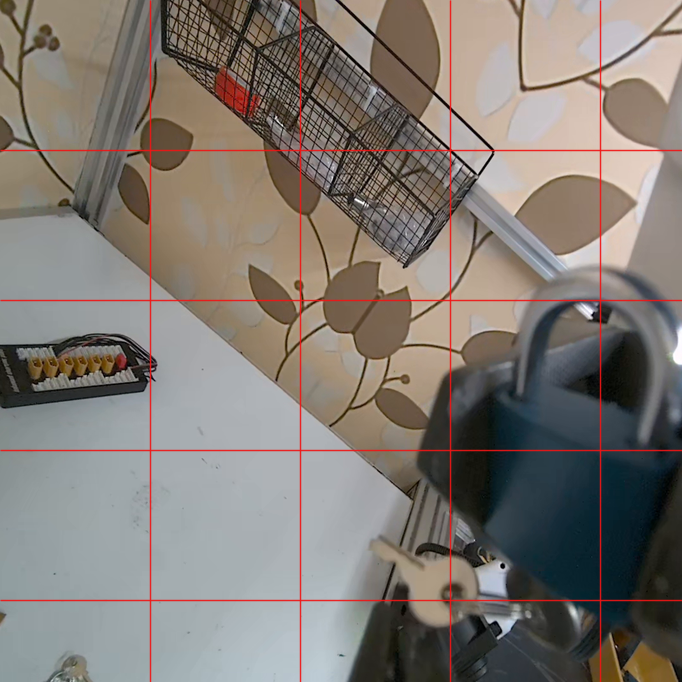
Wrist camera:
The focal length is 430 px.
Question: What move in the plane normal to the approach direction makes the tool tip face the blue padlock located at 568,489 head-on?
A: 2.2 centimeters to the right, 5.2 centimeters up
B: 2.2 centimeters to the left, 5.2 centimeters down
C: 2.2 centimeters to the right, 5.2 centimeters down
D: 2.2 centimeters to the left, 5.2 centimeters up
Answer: A

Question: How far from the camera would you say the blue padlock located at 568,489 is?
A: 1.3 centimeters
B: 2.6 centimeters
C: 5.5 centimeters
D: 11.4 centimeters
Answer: C

